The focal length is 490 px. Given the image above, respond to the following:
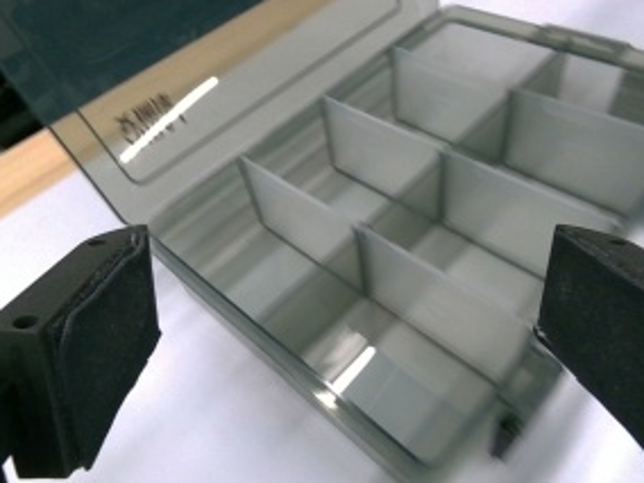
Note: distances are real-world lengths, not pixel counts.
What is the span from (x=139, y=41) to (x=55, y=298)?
146mm

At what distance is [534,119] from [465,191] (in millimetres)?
48

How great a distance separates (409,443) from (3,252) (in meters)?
0.216

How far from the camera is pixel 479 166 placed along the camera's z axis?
0.177 m

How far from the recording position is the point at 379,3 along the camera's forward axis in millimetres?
246

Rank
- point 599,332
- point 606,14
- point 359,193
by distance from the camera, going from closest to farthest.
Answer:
1. point 599,332
2. point 359,193
3. point 606,14

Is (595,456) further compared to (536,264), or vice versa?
(536,264)

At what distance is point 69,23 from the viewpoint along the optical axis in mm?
173

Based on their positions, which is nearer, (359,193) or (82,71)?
(82,71)

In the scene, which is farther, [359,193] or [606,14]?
[606,14]

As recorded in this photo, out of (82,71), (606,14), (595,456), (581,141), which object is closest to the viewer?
(595,456)

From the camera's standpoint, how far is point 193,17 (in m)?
0.196

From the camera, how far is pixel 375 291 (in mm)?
187

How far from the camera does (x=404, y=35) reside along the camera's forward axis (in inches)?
9.44

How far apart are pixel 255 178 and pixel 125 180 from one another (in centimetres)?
4.9

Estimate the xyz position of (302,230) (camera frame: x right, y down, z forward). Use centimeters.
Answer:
(-0.8, -0.5, 20.1)

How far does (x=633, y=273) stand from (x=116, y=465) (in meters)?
0.165

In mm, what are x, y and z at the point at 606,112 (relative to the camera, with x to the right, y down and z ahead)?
(133, -61, 232)

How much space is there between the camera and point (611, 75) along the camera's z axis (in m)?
0.221

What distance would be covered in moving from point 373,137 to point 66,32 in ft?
0.396

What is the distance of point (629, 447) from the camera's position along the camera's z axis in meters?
0.149

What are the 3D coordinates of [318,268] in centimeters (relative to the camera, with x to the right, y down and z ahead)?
(-0.1, 0.9, 15.7)

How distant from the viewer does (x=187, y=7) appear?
0.637 feet
